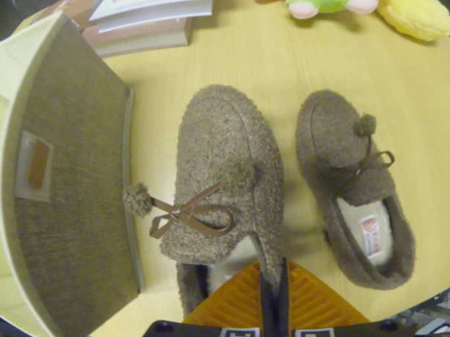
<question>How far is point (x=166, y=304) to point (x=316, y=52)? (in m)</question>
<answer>about 0.428 m</answer>
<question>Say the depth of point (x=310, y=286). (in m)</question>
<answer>about 0.101 m</answer>
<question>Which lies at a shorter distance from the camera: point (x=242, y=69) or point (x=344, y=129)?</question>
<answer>point (x=344, y=129)</answer>
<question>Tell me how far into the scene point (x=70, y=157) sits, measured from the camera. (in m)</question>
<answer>about 0.155 m</answer>
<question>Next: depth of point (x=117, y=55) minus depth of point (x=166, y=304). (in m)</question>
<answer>about 0.065 m</answer>
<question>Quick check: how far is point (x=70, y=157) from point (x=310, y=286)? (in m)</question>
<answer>about 0.181 m</answer>
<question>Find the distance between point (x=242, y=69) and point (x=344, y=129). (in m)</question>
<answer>about 0.168 m</answer>
